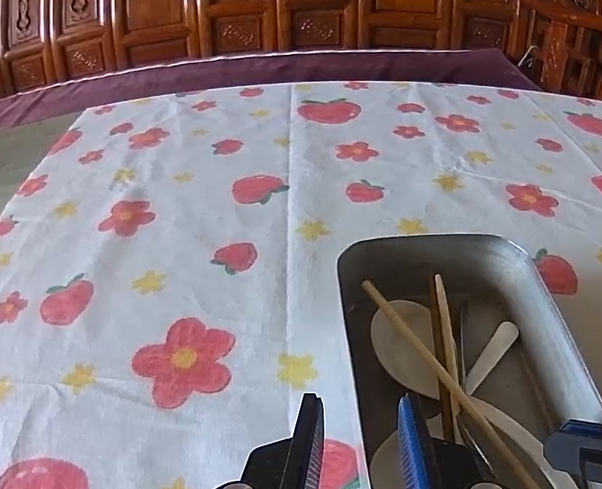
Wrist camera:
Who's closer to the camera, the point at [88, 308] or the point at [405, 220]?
the point at [88, 308]

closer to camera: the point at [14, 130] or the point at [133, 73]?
the point at [14, 130]

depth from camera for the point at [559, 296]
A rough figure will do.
~302 mm

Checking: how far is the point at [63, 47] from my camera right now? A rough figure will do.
~1190 mm

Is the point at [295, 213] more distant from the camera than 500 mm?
no

